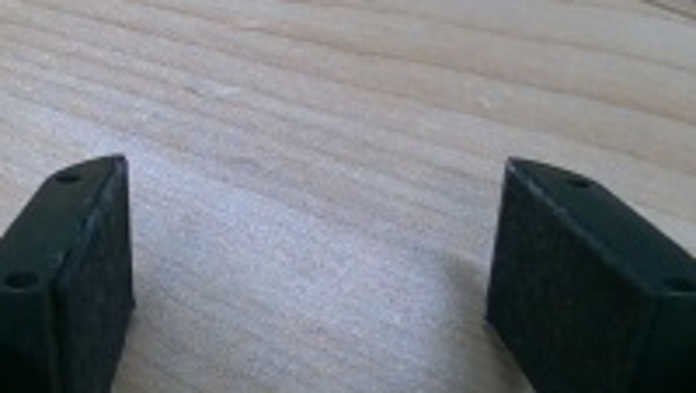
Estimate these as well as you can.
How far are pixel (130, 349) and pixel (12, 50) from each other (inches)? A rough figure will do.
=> 2 inches
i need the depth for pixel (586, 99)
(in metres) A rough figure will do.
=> 0.13 metres
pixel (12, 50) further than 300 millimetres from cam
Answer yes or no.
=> No
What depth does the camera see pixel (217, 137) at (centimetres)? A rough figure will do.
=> 12 centimetres
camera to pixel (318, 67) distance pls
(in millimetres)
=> 129 millimetres
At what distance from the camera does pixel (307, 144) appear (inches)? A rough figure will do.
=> 5 inches
